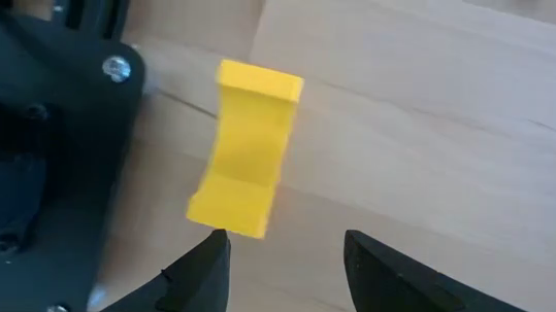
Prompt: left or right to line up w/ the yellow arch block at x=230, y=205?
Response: left

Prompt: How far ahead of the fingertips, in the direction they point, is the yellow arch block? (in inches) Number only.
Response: 1.2

